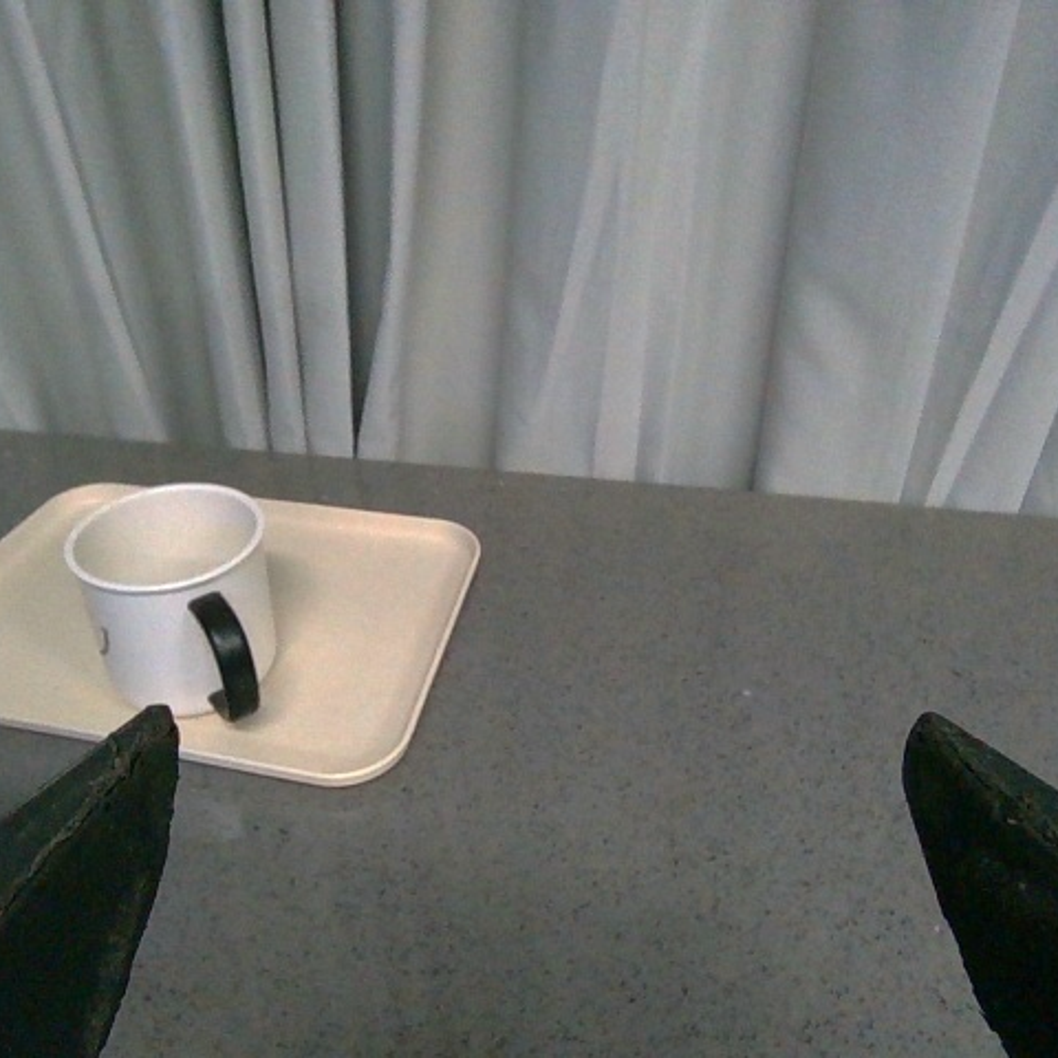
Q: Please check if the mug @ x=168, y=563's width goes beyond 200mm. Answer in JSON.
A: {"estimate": false}
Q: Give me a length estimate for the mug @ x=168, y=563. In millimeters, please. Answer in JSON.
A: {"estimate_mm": 118}
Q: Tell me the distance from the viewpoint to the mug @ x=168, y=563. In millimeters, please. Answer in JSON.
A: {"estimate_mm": 459}
